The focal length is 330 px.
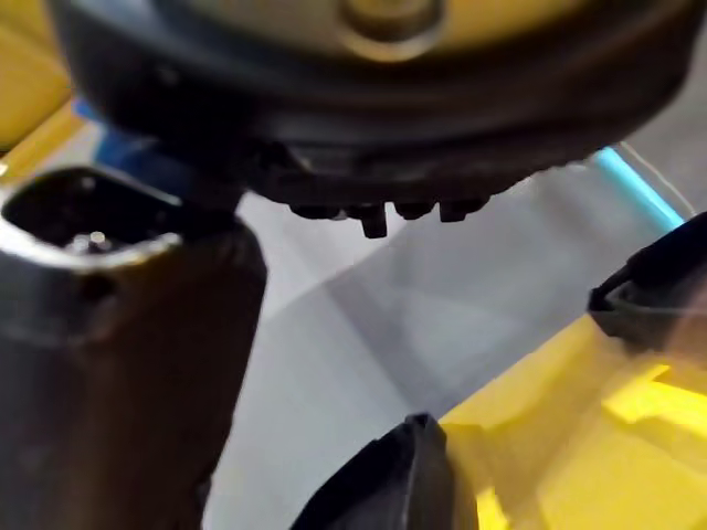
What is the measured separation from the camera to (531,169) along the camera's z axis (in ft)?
0.253

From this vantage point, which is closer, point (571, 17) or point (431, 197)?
point (571, 17)

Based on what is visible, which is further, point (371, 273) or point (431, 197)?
point (371, 273)

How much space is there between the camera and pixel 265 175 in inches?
2.41

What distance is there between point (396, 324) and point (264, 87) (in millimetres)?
694

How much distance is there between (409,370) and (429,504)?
22.72 inches

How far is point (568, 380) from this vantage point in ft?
0.663

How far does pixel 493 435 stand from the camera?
0.195m

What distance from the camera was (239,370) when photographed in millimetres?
69

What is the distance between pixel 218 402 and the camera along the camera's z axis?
67 mm

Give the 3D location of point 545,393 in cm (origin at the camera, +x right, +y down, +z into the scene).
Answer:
(11.2, 7.5, 20.5)

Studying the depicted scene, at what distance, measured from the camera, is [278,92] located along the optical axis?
0.046m

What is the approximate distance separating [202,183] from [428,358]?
69.9cm

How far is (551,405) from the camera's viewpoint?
7.70 inches

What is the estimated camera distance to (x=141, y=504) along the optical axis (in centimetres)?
6.0

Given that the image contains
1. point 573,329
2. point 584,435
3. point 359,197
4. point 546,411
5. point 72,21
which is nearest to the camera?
point 72,21

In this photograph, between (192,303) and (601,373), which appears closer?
(192,303)

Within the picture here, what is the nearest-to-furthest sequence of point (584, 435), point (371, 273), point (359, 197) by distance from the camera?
point (359, 197), point (584, 435), point (371, 273)

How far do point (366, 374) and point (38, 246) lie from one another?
71.4 cm

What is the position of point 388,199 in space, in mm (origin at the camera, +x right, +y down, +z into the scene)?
(6, -15, 70)

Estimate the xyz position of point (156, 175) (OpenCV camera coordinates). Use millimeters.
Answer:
(-36, -17, 59)

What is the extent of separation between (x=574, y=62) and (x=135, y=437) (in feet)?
0.300
